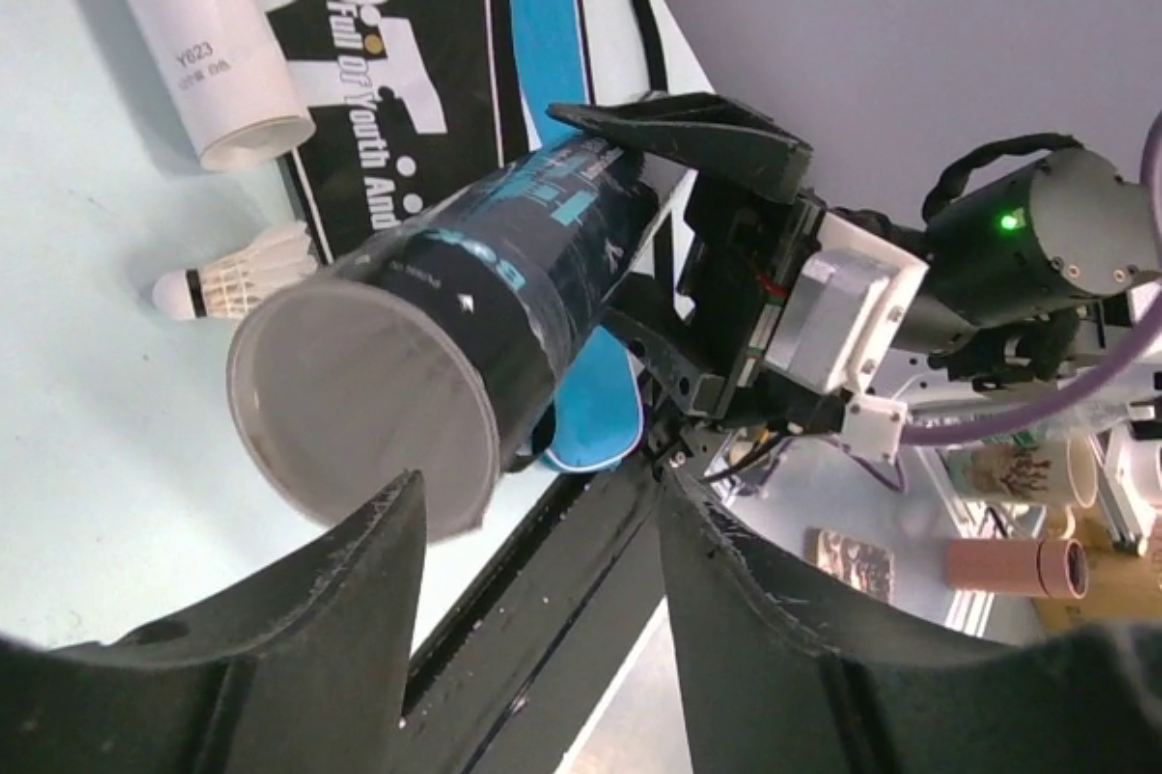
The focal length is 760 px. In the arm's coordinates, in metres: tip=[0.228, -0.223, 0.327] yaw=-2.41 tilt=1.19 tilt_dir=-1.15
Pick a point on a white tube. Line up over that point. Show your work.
White tube: pixel (203, 24)
Spot straight below the gripper: (477, 492)
Gap right in the picture ≈ -0.024 m
Gap up in the picture ≈ 0.255 m
Picture right, in the arm's axes = (cos(yaw), sin(yaw)) = (cos(-2.41), sin(-2.41)) = (-0.744, -0.668)
Picture up, in the arm's axes = (-sin(yaw), cos(yaw)) = (0.668, -0.744)
Move = gap right × picture right + gap up × picture up = -0.024 × (-0.744, -0.668) + 0.255 × (0.668, -0.744) = (0.188, -0.174) m
Target = tip + move = (0.228, -0.223) + (0.188, -0.174) = (0.416, -0.397) m
Distance to move = √(0.188² + (-0.174)²) = 0.256 m
Already lined up (within 0.02 m)? 0.256 ≥ 0.02, so no
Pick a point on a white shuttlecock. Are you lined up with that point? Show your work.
White shuttlecock: pixel (224, 288)
Spot straight below the gripper: (477, 492)
Gap right in the picture ≈ 0.005 m, after correcting for the viewing angle (in raw pixels, the point is left of the landing spot)
Gap up in the picture ≈ 0.125 m
Picture right, in the arm's axes = (cos(yaw), sin(yaw)) = (cos(-2.41), sin(-2.41)) = (-0.744, -0.668)
Picture up, in the arm's axes = (-sin(yaw), cos(yaw)) = (0.668, -0.744)
Move = gap right × picture right + gap up × picture up = 0.005 × (-0.744, -0.668) + 0.125 × (0.668, -0.744) = (0.080, -0.096) m
Target = tip + move = (0.228, -0.223) + (0.080, -0.096) = (0.308, -0.319) m
Distance to move = √(0.080² + (-0.096)²) = 0.125 m
Lined up (within 0.02 m)? 0.125 ≥ 0.02, so no
